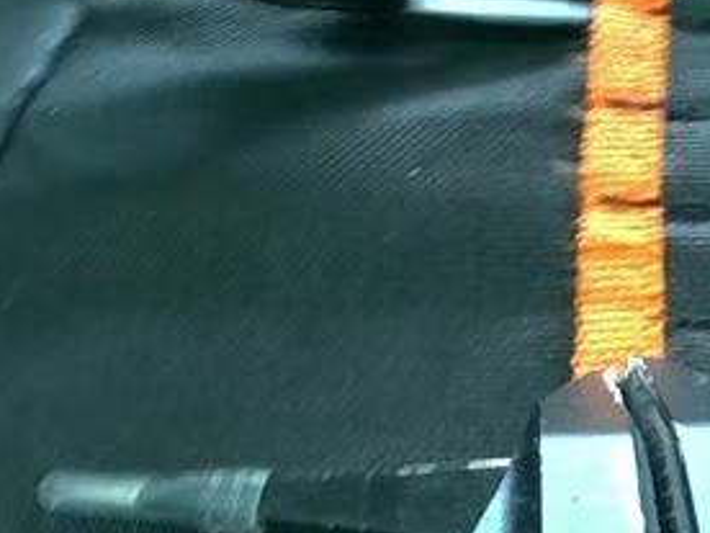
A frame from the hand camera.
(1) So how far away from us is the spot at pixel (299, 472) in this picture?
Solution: Approx. 11.5 cm.
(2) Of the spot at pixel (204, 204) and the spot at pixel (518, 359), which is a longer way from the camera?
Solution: The spot at pixel (204, 204).
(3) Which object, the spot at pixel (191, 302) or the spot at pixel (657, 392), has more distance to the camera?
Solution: The spot at pixel (191, 302).
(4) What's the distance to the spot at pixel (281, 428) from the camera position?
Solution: Approx. 12.0 cm.
